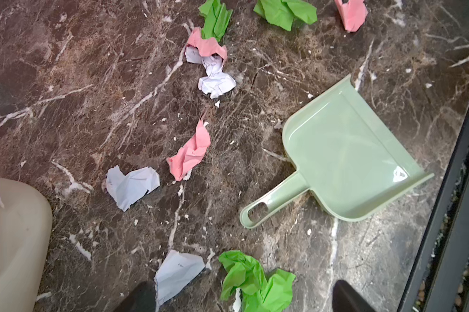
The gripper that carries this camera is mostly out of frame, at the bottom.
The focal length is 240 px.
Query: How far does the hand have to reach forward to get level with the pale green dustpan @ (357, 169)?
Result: Moving straight along its axis, the tool tip reaches the level of the pale green dustpan after 16.1cm.
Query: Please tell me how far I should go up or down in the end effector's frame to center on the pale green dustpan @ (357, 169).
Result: The up/down offset of the pale green dustpan @ (357, 169) from the tool axis, in the gripper's own frame, is 3.7cm down.
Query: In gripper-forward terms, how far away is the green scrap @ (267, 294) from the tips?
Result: Projected onto the approach axis, the distance from the fingertips to the green scrap @ (267, 294) comes to 8.5cm.
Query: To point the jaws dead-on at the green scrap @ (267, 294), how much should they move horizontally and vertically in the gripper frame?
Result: In the end effector's frame, pointing the fingers straight at the green scrap @ (267, 294) calls for a shift of 2.7cm right and 12.1cm down.
